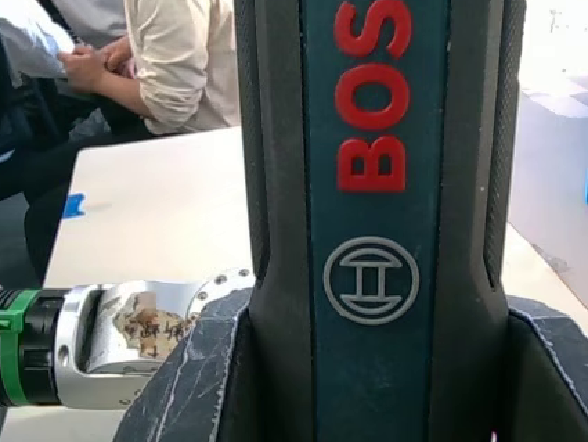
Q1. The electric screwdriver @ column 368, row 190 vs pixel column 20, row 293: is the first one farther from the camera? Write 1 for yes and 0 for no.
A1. 0

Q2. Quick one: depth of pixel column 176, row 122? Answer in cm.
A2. around 107.8 cm

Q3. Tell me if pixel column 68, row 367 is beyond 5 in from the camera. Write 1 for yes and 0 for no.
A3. 1

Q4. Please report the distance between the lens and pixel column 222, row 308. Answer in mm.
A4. around 79 mm

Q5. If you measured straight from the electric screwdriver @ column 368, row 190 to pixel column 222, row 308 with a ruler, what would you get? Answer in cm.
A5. around 2.9 cm

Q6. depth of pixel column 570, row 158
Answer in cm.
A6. around 52.7 cm

